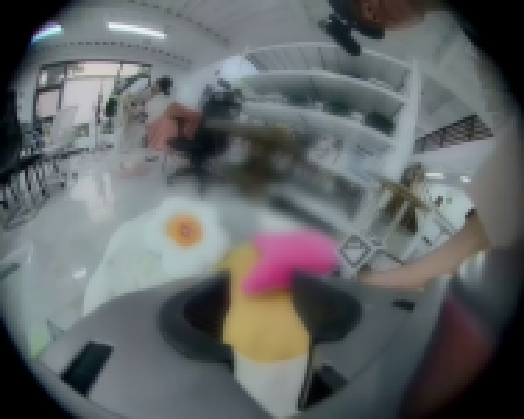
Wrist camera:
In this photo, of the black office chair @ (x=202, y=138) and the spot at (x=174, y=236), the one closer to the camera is the spot at (x=174, y=236).
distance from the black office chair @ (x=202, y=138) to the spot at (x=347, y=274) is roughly one hundred seventy-six centimetres
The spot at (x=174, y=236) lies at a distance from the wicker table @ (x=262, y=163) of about fifty-six centimetres.
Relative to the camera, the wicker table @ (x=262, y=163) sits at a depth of sixty-seven centimetres.
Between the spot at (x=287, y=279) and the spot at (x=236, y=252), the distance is twenty-four centimetres.
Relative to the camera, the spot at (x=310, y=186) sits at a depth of one hundred sixty-nine centimetres.
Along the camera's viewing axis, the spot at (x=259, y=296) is thirty-one centimetres out.
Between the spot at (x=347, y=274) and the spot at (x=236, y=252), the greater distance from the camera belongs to the spot at (x=236, y=252).
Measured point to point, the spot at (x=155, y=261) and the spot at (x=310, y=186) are one hundred eighty centimetres apart.
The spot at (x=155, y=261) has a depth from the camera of twenty-nine centimetres.
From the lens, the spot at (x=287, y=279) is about thirty-one centimetres away.
